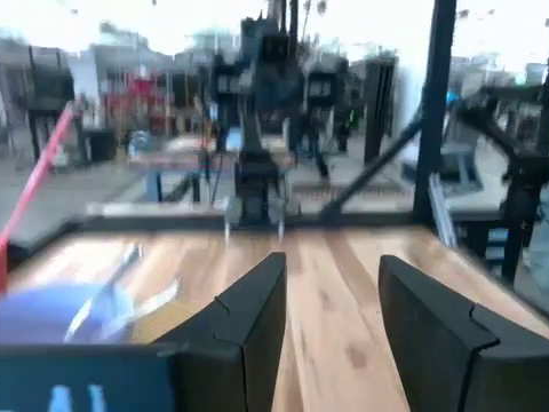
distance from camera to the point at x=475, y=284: 0.5 m
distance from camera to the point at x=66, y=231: 0.8 m
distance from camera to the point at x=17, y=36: 4.6 m
